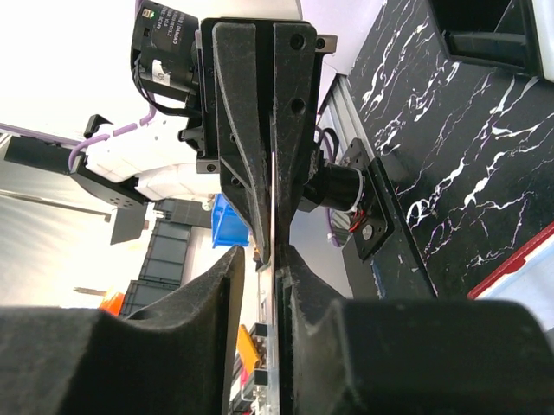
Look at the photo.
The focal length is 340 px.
In this image, which is closer: the spot at (513, 221) or the spot at (206, 255)?
a) the spot at (206, 255)
b) the spot at (513, 221)
b

Verify: the spot at (470, 104) has smaller depth from the camera than the spot at (325, 122).
a) Yes
b) No
a

Which is closer to the camera if you compare the spot at (87, 49) and the spot at (37, 270)?
a) the spot at (37, 270)
b) the spot at (87, 49)
b

I'd like the distance from the camera to the spot at (157, 257).
a) 260.1 centimeters
b) 155.6 centimeters
a

How far is it from the spot at (37, 270) over to the spot at (87, 49)?
a) 451.5 centimeters
b) 244.0 centimeters
c) 131.9 centimeters
d) 835.4 centimeters
b

